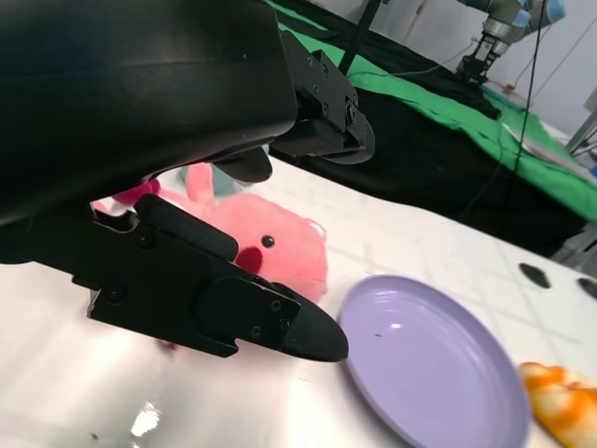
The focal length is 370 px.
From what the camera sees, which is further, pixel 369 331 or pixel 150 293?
pixel 369 331

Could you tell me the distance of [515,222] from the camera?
3.063ft

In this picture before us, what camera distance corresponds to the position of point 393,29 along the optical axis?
1610 millimetres

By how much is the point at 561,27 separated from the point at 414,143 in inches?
43.37

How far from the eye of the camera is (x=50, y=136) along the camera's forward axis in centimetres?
5.4

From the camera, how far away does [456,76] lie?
4.190 ft

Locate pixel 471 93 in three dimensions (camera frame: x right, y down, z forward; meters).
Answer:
(0.523, -0.406, 1.144)

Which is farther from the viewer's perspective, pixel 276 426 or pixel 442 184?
pixel 442 184

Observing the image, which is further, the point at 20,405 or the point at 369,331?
the point at 369,331

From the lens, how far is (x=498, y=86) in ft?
5.00

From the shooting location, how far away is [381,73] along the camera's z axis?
3.029 feet

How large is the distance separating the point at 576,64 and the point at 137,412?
191.0 centimetres

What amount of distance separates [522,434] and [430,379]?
8.7 centimetres

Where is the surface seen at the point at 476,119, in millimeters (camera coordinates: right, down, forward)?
(433, -264, 921)

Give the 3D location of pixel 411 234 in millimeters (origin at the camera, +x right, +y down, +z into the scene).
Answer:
(169, 17, 576)

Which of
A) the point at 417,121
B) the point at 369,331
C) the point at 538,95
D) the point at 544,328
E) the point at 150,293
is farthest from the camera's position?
the point at 538,95

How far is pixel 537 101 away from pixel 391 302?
159.9 cm

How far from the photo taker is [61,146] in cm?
5.5

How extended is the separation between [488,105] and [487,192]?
14.58 inches

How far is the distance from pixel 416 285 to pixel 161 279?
399 millimetres

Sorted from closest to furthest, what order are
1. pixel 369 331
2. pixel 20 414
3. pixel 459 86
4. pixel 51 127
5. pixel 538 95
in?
1. pixel 51 127
2. pixel 20 414
3. pixel 369 331
4. pixel 459 86
5. pixel 538 95

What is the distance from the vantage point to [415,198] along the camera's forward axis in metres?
0.93

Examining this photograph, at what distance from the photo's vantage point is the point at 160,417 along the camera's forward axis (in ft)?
0.82
